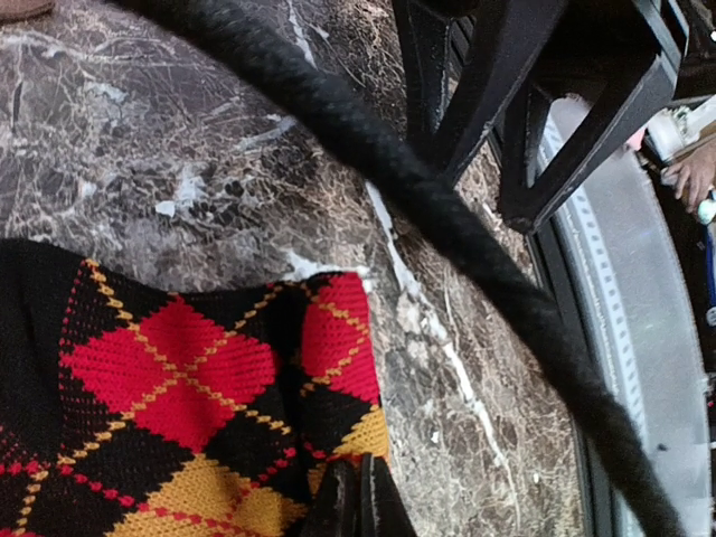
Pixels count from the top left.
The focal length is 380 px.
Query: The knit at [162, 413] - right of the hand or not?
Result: No.
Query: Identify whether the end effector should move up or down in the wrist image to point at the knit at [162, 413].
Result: up
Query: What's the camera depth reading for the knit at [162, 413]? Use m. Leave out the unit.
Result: 0.075
